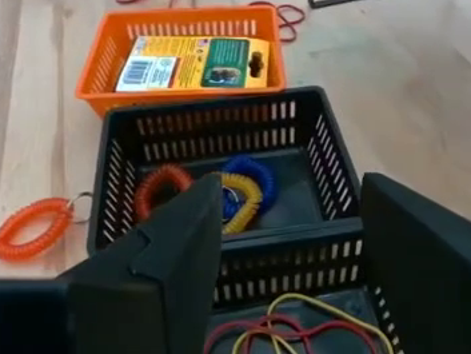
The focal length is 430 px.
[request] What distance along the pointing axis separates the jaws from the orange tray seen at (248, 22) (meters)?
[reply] 0.301
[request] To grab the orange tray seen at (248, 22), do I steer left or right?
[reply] left
